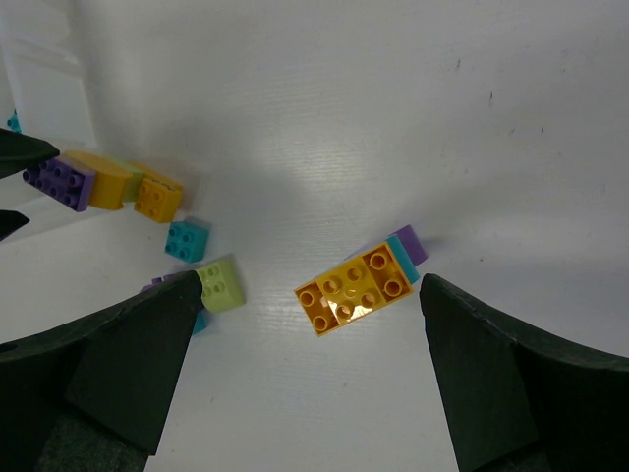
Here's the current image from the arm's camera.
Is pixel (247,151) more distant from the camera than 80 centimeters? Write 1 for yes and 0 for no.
0
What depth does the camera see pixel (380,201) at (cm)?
32.0 centimeters
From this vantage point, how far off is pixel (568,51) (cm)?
26.9 centimeters
